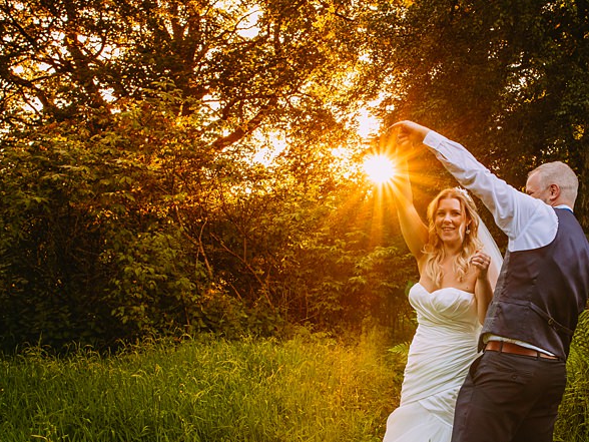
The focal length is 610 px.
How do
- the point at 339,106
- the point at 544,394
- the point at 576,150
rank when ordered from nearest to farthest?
the point at 544,394 < the point at 576,150 < the point at 339,106

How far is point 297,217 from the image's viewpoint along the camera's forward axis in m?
11.5

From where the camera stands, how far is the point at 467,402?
3.15 meters

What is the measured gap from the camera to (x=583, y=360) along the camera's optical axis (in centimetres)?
442

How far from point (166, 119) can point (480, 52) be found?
17.8 ft

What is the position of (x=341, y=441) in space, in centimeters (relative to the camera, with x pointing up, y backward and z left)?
(-179, -483, -38)

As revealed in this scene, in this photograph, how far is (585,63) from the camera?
9.15 m

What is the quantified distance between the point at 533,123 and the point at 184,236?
20.2 ft

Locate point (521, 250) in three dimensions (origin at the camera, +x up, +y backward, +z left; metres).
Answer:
(-0.15, -3.15, -1.23)

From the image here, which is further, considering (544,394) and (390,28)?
(390,28)

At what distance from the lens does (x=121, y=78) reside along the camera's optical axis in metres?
16.8

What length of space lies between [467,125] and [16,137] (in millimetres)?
7552

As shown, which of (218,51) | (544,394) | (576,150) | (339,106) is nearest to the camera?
(544,394)

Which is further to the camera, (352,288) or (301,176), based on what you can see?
(301,176)

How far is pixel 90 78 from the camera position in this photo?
16.8 meters

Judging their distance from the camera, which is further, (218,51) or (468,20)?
(218,51)

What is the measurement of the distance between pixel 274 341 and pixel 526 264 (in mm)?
6499

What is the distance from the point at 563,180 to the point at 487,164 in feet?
23.2

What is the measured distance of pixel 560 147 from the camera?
30.6 ft

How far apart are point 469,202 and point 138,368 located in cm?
439

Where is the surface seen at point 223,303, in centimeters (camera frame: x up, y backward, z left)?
(-140, -1053, 114)

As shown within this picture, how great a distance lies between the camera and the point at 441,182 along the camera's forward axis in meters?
9.78

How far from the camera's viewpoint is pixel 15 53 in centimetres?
1712
